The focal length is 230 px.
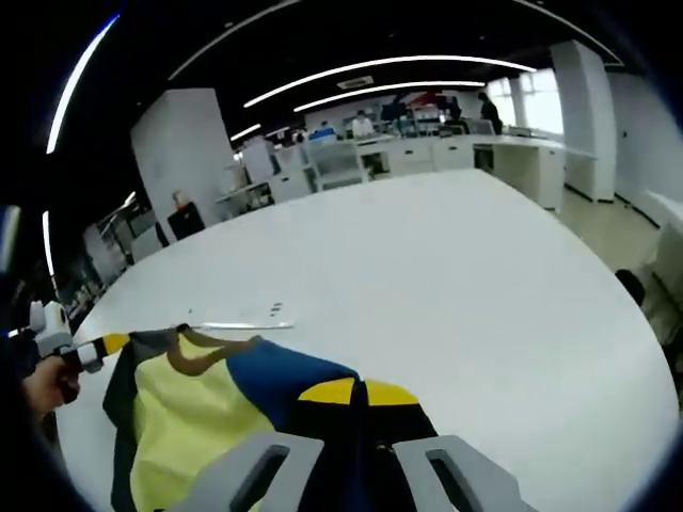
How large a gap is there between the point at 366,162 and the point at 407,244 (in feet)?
6.130

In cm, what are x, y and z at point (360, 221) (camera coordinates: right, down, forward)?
(1.4, -10.5, 44.2)

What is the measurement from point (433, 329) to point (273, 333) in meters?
0.178

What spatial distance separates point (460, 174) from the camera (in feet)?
1.882

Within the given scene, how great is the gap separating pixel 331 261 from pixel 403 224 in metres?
0.148

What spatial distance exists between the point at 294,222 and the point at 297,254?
18.5 centimetres

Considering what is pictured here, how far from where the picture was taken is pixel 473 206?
1.271 feet

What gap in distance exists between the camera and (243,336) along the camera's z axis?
10.04 inches

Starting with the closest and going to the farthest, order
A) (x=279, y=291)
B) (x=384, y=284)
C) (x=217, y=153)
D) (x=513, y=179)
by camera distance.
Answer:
(x=384, y=284)
(x=279, y=291)
(x=513, y=179)
(x=217, y=153)

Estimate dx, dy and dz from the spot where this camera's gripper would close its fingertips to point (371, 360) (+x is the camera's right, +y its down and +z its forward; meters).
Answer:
(0.005, 0.022, 0.066)

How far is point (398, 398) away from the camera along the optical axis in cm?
8.3

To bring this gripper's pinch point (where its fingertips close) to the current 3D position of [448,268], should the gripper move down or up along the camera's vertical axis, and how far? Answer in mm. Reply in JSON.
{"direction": "up", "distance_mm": 63}

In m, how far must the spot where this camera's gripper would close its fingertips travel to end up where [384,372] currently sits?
0.061

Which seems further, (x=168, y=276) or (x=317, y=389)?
(x=168, y=276)

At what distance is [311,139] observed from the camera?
1.909m

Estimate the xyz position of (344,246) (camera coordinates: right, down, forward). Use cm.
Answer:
(-1.5, -4.5, 37.4)

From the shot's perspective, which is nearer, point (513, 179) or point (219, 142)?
point (513, 179)

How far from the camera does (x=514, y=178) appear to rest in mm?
2064

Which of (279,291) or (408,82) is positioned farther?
(408,82)

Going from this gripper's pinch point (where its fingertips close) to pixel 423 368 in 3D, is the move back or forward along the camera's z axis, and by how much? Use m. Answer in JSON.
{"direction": "forward", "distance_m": 0.045}

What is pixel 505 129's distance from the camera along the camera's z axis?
8.179ft

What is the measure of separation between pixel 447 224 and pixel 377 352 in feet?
0.849

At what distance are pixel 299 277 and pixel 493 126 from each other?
3742 millimetres

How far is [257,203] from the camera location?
2.724m

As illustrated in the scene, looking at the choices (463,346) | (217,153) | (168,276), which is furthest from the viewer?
(217,153)

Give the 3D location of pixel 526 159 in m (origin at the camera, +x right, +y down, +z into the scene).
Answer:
(1.909, -1.267, 1.709)

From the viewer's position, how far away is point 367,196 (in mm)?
562
